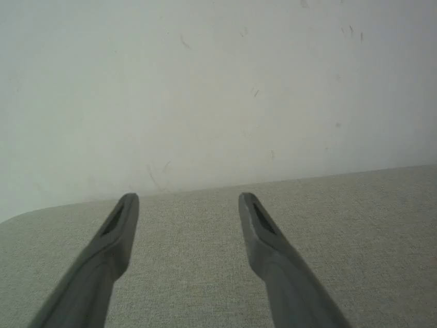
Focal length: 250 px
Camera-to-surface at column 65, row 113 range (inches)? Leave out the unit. 18.3
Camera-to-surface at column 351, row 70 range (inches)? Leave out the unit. 18.2
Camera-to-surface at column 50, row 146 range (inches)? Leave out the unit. 19.5
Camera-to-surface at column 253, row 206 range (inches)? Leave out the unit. 3.7
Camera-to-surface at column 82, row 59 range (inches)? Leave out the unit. 16.6
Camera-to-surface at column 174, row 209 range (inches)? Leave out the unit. 14.6
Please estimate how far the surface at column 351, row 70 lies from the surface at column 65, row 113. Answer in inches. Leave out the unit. 21.0
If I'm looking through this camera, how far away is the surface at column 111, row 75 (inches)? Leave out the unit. 17.2
